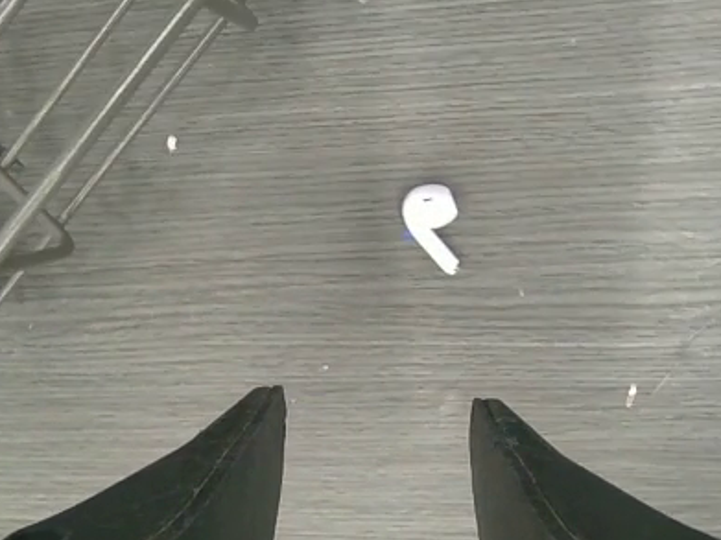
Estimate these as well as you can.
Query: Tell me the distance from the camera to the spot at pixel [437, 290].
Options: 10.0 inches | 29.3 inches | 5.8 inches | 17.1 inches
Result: 10.0 inches
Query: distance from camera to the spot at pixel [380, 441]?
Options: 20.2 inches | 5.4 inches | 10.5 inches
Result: 10.5 inches
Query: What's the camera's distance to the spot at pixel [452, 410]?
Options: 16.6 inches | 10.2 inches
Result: 10.2 inches
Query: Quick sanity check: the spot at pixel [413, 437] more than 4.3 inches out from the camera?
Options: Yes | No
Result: Yes
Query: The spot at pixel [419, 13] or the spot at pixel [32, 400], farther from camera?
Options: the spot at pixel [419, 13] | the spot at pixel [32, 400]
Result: the spot at pixel [32, 400]
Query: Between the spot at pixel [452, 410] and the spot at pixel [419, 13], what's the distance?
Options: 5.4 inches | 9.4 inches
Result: 5.4 inches
